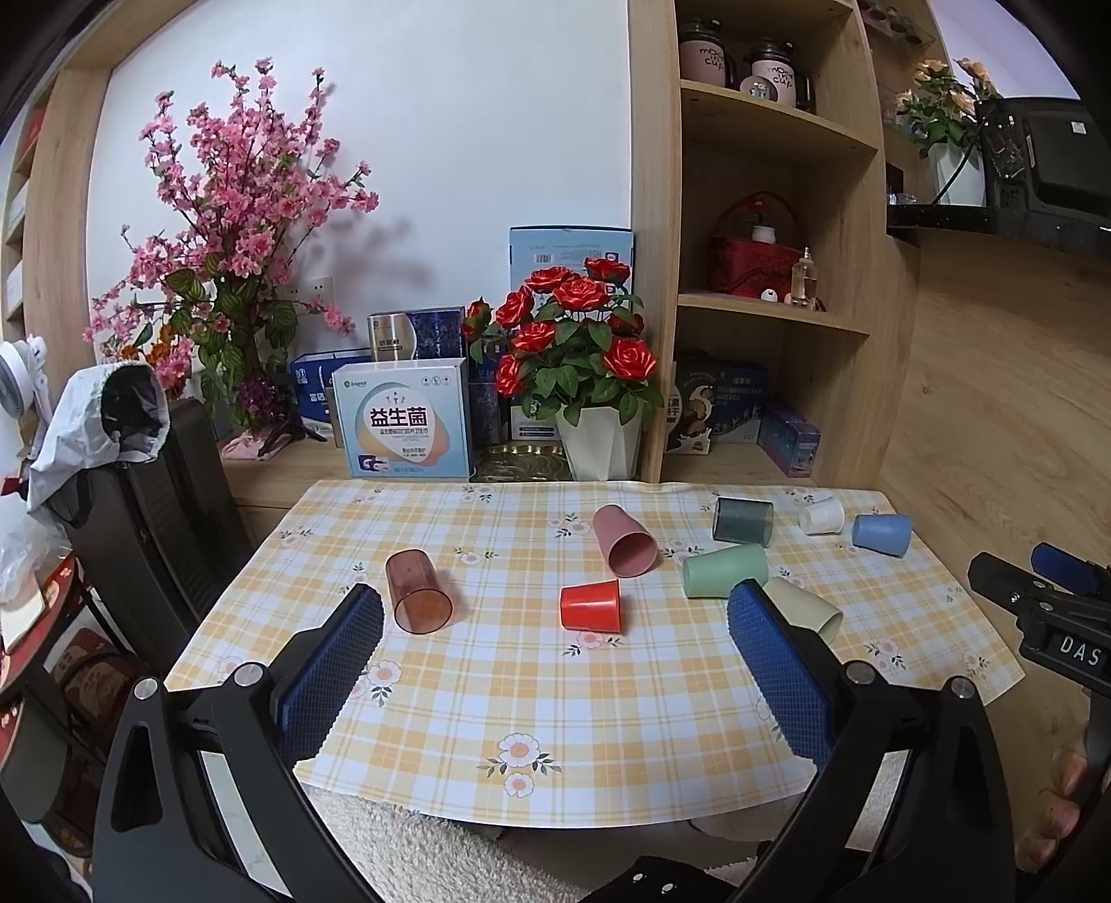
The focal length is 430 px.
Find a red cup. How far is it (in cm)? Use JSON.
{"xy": [591, 606], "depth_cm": 45.3}
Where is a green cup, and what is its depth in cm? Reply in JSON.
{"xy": [712, 575], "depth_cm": 49.8}
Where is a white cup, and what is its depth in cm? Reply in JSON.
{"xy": [823, 515], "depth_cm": 61.5}
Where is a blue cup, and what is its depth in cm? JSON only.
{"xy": [885, 534], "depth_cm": 55.5}
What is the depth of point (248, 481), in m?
0.848
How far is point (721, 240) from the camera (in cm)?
79.0
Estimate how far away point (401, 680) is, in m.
0.401
